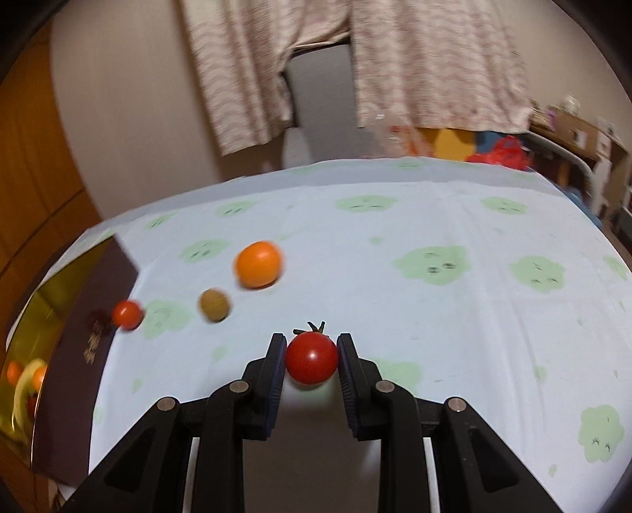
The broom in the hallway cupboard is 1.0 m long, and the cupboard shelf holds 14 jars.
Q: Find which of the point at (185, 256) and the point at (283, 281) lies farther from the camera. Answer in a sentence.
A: It would be the point at (185, 256).
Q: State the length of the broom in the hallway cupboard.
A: The broom in the hallway cupboard is 1.0 m long.
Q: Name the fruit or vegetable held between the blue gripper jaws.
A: The jaws are black; they're at a red tomato.
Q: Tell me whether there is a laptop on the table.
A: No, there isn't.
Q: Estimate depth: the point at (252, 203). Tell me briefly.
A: Maybe 32.7 centimeters.
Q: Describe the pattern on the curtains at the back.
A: Wavy horizontal stripes
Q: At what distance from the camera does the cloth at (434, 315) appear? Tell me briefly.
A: 14.4 centimeters from the camera.
